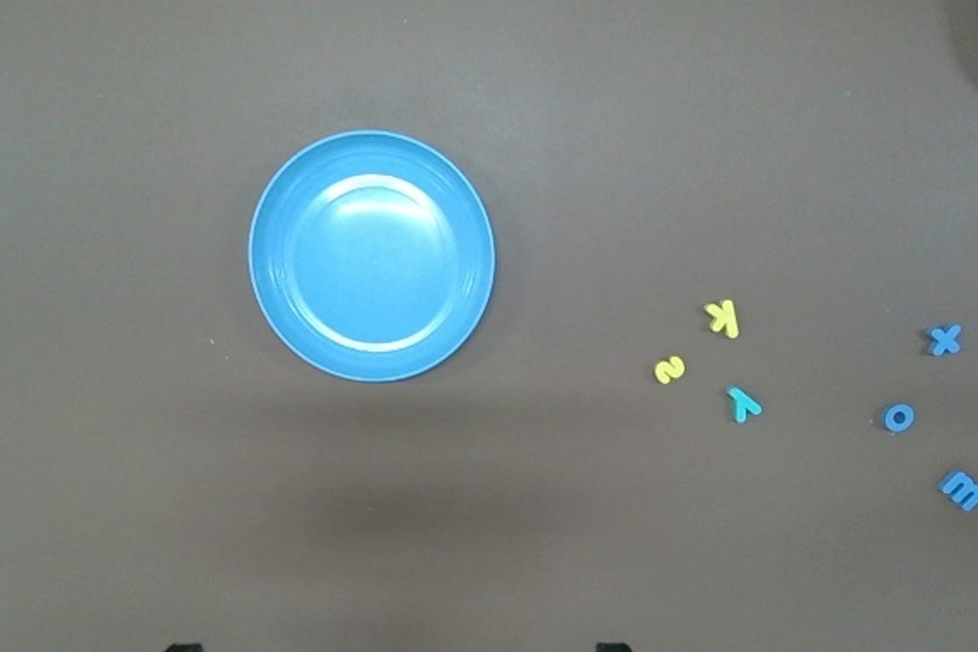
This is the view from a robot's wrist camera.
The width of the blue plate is twenty centimetres.
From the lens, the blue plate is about fifty-five centimetres away.
